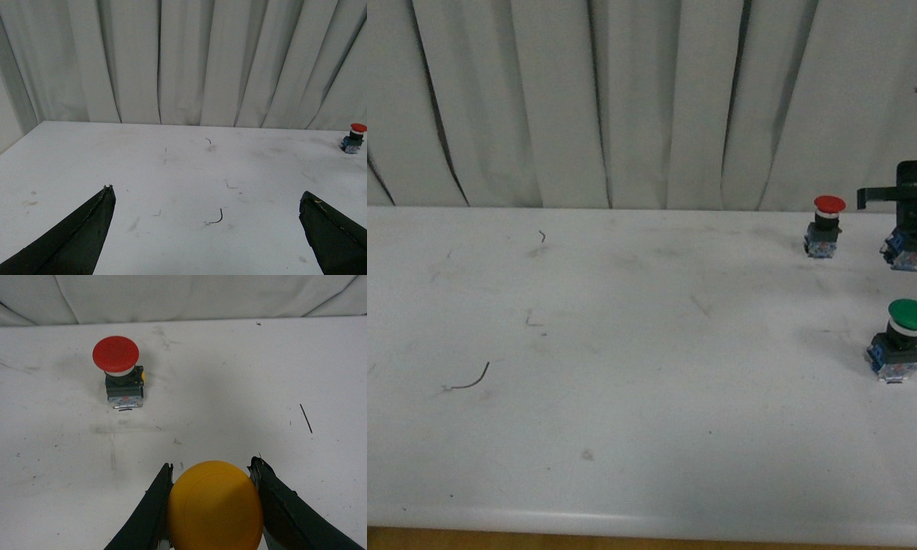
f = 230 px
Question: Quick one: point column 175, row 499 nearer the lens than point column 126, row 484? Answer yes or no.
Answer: Yes.

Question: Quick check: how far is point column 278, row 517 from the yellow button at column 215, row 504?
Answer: 2.1 centimetres.

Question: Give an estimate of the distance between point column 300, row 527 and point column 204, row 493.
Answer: 3.0 centimetres.

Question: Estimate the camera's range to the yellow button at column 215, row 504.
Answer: 7.7 centimetres.

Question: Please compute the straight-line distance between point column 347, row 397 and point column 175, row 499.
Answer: 29.8 centimetres.

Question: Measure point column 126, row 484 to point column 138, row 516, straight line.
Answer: 15.6 centimetres.

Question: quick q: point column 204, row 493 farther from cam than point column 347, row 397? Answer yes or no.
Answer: No.

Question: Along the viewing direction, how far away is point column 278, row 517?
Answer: 7.3 centimetres.

